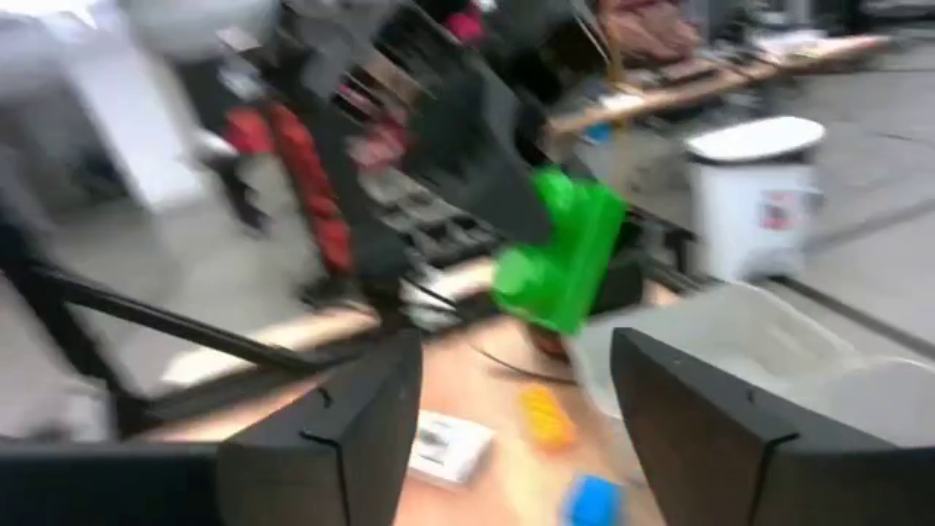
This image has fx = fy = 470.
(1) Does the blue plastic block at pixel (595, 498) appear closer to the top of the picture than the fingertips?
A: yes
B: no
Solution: B
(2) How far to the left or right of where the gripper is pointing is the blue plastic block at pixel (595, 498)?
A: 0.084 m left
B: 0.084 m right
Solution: B
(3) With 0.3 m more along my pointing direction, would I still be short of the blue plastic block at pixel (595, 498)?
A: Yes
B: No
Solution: B
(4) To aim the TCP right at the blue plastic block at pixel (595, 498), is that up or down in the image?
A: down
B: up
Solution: A
